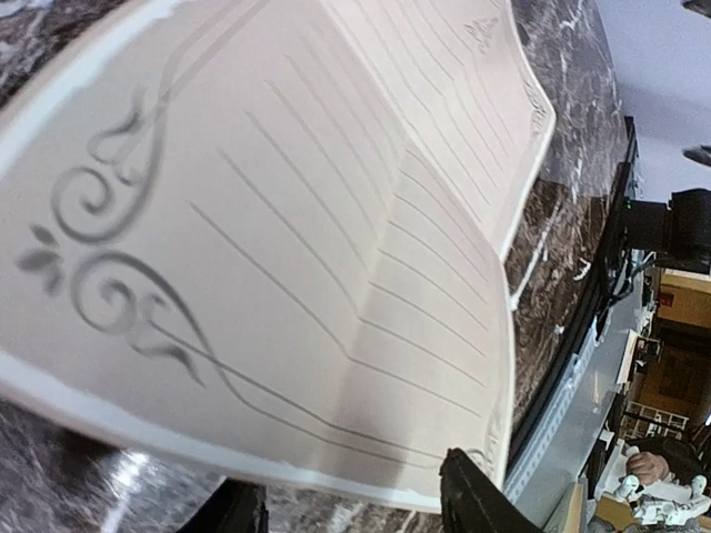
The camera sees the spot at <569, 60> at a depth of 0.26 metres.
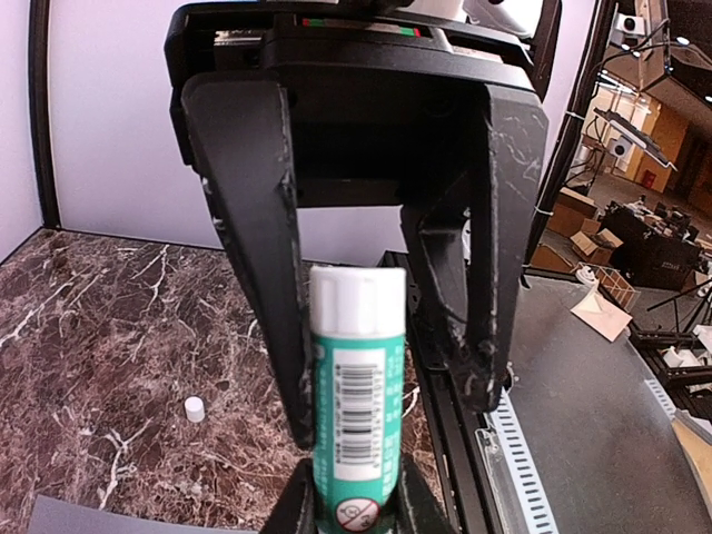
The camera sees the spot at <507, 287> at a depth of 0.08 metres.
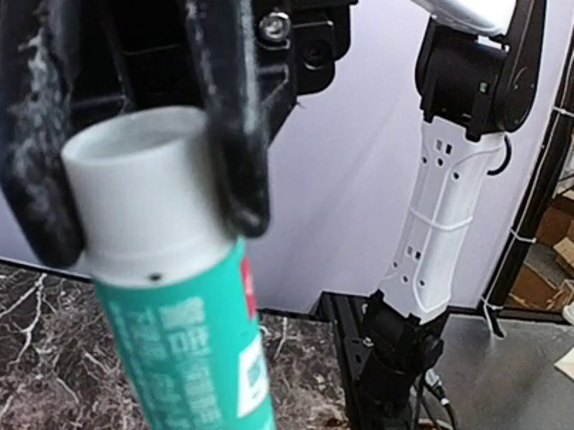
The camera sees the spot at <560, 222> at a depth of 3.26 metres.
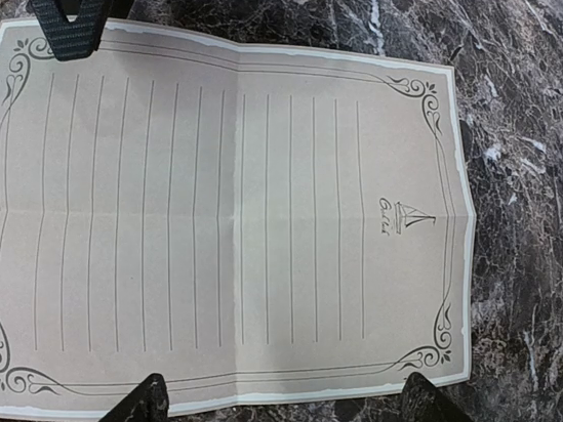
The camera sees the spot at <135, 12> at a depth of 0.18 metres.
